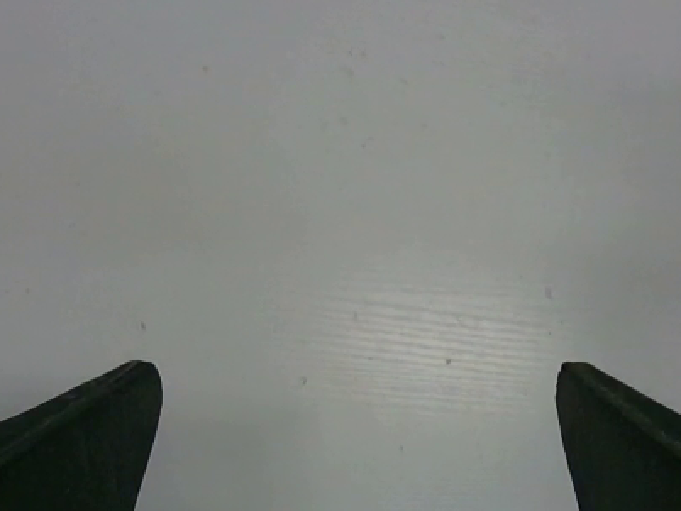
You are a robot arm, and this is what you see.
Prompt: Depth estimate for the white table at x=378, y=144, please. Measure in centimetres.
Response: About 40.7cm.

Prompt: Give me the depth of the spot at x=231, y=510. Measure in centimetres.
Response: About 35.2cm.

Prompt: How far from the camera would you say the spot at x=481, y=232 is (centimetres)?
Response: About 40.5cm.

